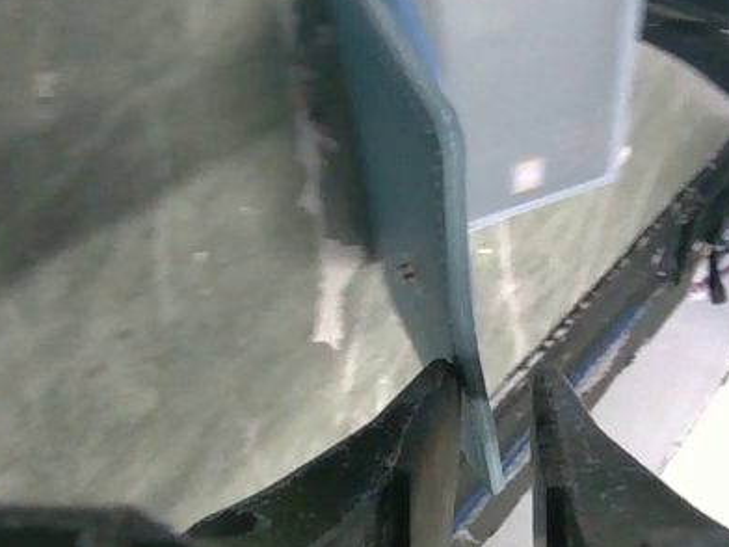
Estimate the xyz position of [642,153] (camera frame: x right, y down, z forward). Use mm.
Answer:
(127, -55, 353)

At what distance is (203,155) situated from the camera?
16.3 centimetres

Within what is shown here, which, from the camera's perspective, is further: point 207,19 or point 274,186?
point 274,186

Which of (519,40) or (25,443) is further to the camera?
(519,40)

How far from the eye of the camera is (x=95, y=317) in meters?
0.161

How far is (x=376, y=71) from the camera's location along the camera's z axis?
153 mm

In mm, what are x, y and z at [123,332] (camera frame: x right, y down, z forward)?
(-45, 11, 168)

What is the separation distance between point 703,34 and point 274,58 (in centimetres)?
10.6

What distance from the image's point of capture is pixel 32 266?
0.147m

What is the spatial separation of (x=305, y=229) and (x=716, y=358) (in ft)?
2.625

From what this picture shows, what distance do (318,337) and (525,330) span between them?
142 millimetres

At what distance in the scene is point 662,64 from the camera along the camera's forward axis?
0.323 m

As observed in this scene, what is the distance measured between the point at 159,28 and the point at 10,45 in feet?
0.080

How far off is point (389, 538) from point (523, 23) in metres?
0.137

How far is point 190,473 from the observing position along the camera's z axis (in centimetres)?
20.6

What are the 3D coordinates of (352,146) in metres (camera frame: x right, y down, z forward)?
(-0.002, -0.030, 0.194)

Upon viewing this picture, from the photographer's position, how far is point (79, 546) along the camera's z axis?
3.6 cm

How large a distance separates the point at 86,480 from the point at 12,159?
76mm

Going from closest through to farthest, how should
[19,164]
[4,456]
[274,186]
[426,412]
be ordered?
1. [426,412]
2. [19,164]
3. [4,456]
4. [274,186]

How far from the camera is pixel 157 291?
170 mm

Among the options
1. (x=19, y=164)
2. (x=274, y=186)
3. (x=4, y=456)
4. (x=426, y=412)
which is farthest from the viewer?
(x=274, y=186)

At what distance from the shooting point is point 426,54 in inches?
6.88

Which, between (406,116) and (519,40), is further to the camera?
(519,40)
